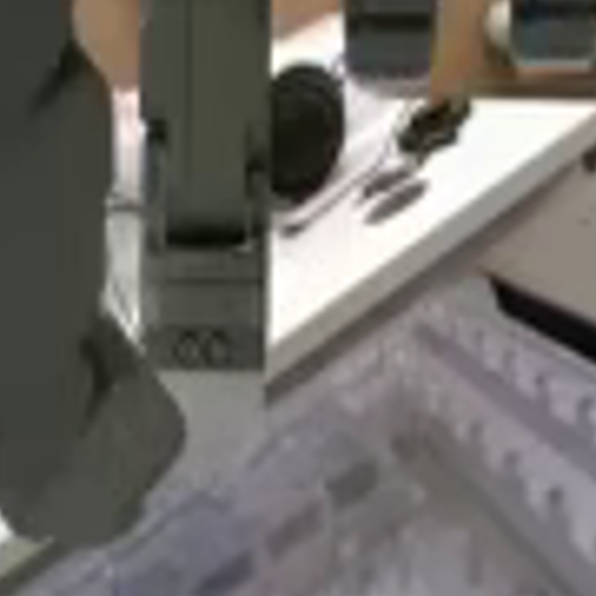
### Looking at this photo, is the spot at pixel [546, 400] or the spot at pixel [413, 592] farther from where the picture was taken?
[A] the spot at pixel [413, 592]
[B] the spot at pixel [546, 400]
B

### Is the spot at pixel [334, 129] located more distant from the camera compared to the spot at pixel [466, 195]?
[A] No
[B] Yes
B

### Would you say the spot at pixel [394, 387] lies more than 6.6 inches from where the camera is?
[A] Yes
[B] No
A

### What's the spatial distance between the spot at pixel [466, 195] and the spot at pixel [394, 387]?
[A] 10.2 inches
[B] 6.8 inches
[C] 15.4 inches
C

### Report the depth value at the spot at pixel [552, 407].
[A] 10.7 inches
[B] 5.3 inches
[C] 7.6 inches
A

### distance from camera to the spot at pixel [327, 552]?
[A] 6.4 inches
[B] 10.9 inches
B

